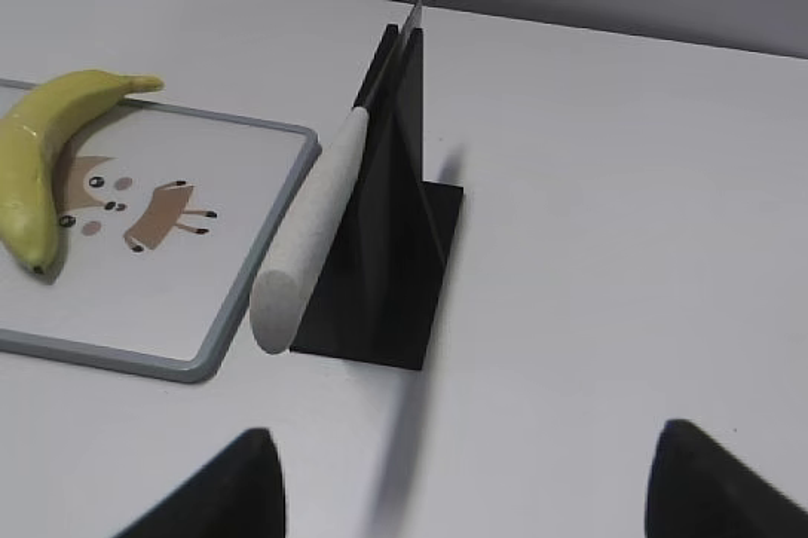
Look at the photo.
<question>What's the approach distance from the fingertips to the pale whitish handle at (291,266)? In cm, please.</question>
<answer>15.1</answer>
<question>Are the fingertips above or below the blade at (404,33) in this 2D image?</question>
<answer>Below.</answer>
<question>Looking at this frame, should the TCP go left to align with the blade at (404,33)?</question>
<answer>Yes.</answer>
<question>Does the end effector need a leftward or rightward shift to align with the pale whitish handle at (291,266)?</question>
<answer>left</answer>
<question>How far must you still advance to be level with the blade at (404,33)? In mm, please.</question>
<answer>333</answer>
